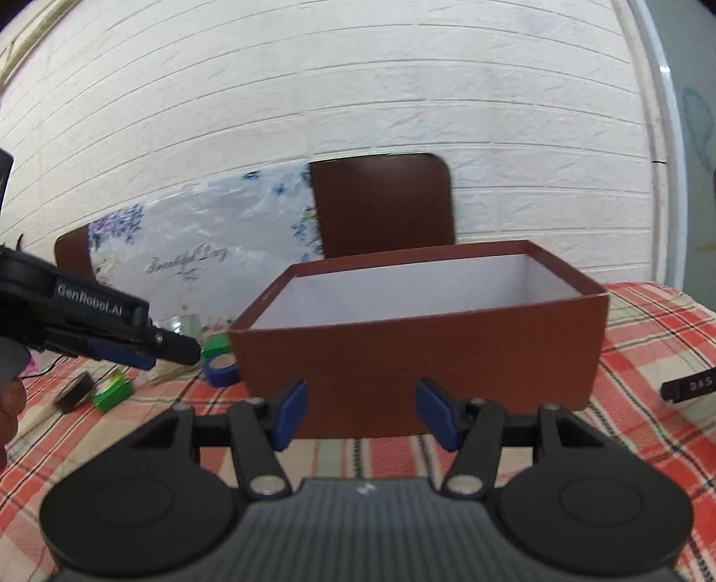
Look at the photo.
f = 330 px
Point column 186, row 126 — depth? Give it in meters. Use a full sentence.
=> The distance from the camera to point column 186, row 126 is 0.436 meters.
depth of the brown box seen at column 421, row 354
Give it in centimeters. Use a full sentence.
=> In camera coordinates, the brown box seen at column 421, row 354 has a depth of 21.3 centimeters.
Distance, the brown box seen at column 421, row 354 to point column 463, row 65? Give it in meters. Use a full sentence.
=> Measured in 3D, the distance from the brown box seen at column 421, row 354 to point column 463, row 65 is 0.468 meters.
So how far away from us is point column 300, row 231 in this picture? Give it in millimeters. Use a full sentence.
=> Point column 300, row 231 sits 471 millimeters from the camera.
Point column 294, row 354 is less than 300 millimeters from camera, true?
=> Yes
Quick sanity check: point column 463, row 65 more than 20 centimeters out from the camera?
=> Yes
